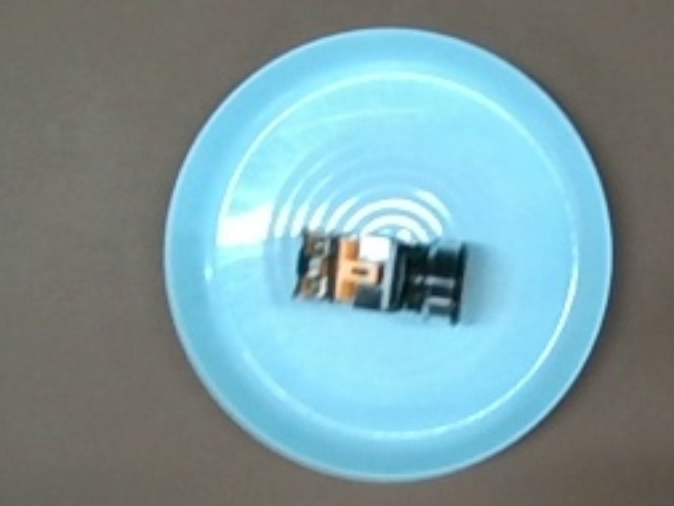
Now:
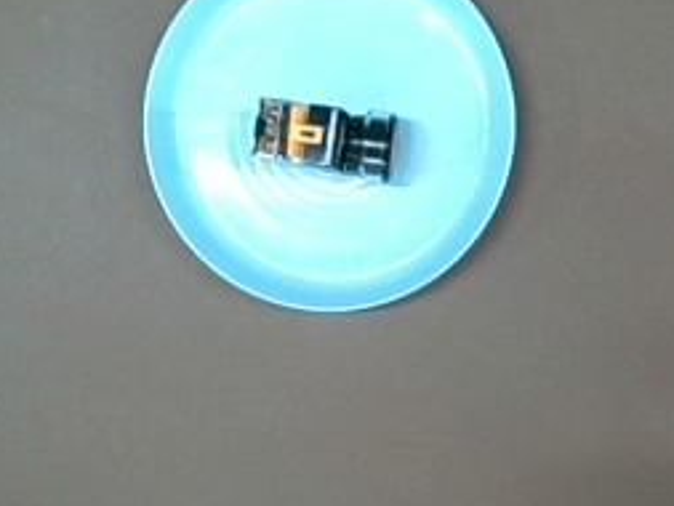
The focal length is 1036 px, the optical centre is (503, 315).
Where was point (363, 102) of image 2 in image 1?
[428, 226]
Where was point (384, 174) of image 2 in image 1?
[453, 315]
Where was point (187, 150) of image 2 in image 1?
[217, 281]
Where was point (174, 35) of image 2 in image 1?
[203, 146]
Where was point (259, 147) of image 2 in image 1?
[303, 287]
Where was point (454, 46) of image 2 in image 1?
[537, 159]
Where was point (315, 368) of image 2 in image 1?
out of view
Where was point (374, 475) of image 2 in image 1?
out of view
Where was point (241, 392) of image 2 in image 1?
out of view
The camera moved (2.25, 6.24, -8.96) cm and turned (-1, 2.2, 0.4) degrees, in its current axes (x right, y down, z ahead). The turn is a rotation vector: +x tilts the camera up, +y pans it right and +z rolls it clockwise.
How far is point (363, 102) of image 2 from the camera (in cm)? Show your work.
Match in image 1: (428, 226)
Lens distortion: small
With the camera's turn undone = (428, 226) rotated by (1, -2.2, -0.4) degrees = (387, 208)
Parallax in y = 208 − 102 = 106 px
Pixels from centre = 208 − 315 = -107 px
Depth = (focal length × move down − pixels from centre × move ahead) ÷ parallax = (1036 × 6.24 − (-107) × (-8.96)) ÷ 106 = (6464.64 − 958.72) ÷ 106 = 5505.92 ÷ 106 = 51.9 cm
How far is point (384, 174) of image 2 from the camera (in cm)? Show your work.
Match in image 1: (453, 315)
Lens distortion: small
With the camera's turn undone = (453, 315) rotated by (1, -2.2, -0.4) degrees = (413, 297)
Parallax in y = 297 − 174 = 123 px
Pixels from centre = 297 − 315 = -18 px
Depth = (focal length × move down − pixels from centre × move ahead) ÷ parallax = (1036 × 6.24 − (-18) × (-8.96)) ÷ 123 = (6464.64 − 161.28) ÷ 123 = 6303.36 ÷ 123 = 51.2 cm
